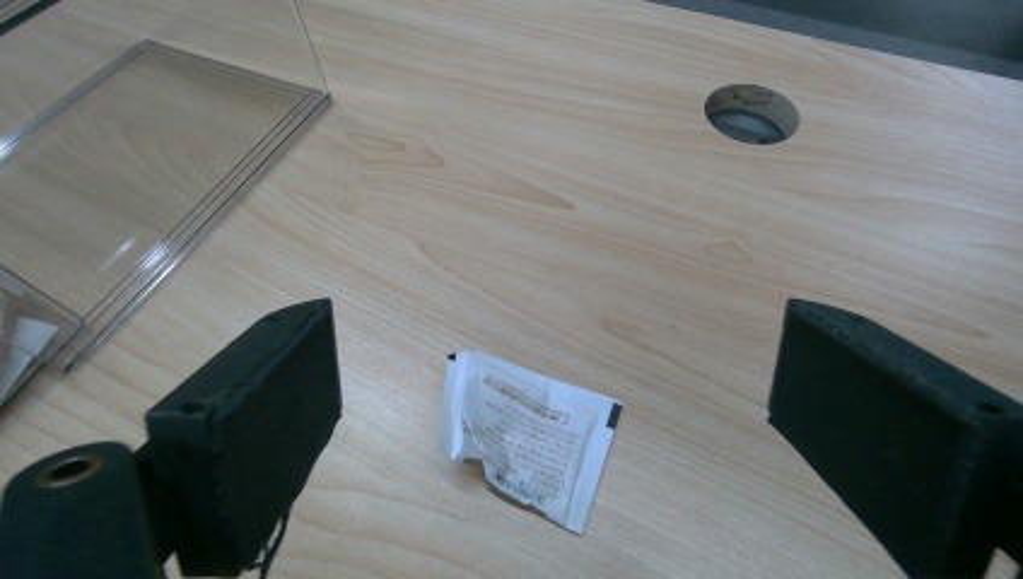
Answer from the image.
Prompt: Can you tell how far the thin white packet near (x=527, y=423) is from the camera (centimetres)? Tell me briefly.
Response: From the lens, the thin white packet near (x=527, y=423) is about 19.3 centimetres away.

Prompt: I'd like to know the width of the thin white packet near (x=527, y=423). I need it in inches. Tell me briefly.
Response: The real-world width of the thin white packet near (x=527, y=423) is close to 2.3 inches.

